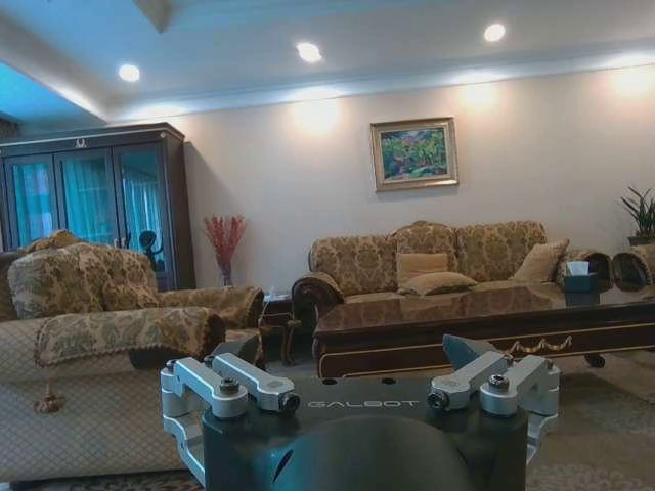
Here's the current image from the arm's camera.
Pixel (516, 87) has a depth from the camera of 3.86 metres.
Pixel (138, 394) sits 1.56 metres from the camera.
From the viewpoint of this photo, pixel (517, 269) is 3.46 metres away.
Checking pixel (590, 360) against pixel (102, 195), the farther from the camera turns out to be pixel (102, 195).
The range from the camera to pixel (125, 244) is 3.52 metres.
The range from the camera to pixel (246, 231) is 3.92 metres.
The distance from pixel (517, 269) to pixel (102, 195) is 3.71 metres.
